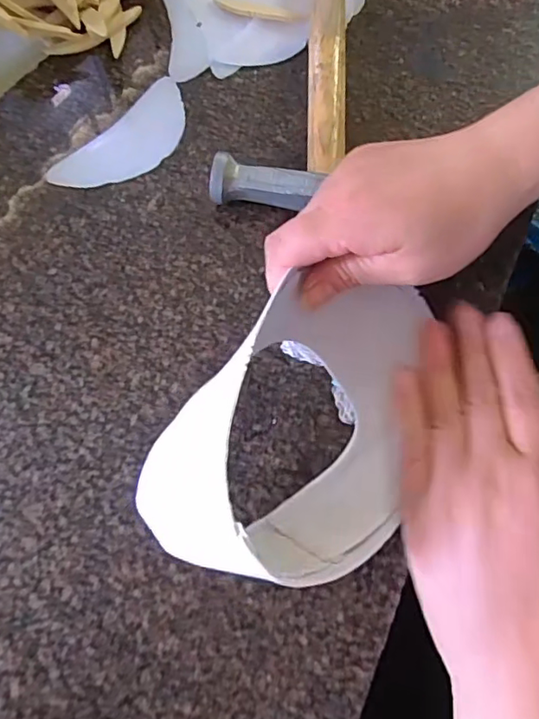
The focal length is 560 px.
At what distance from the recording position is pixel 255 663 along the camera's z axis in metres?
0.268

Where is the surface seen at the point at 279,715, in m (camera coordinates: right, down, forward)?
(0.008, 0.125, 0.263)

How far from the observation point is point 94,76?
354mm

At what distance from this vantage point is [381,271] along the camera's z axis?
25.4 cm

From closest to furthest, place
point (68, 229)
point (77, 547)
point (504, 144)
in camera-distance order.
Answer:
1. point (504, 144)
2. point (77, 547)
3. point (68, 229)

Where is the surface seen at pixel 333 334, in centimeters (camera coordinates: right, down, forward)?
(3.4, -1.8, 28.1)

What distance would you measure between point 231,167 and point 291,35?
13.7cm

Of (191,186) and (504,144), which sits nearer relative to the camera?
(504,144)

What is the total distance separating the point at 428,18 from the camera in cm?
35.3

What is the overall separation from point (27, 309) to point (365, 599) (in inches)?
8.47

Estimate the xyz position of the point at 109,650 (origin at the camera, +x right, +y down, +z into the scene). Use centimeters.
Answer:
(-5.9, 10.4, 27.3)

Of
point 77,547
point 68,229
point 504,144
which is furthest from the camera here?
point 68,229

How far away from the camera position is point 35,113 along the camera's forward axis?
1.143ft

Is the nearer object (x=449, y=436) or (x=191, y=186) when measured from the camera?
(x=449, y=436)

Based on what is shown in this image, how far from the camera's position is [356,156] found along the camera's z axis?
25.5cm

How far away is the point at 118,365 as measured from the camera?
0.302 meters

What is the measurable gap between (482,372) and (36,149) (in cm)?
29.1

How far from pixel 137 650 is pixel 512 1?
0.460m

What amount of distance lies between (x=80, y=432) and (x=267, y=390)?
90 millimetres

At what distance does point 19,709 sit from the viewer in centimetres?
27.1

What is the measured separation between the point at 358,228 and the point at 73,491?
0.574 ft

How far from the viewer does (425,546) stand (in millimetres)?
250
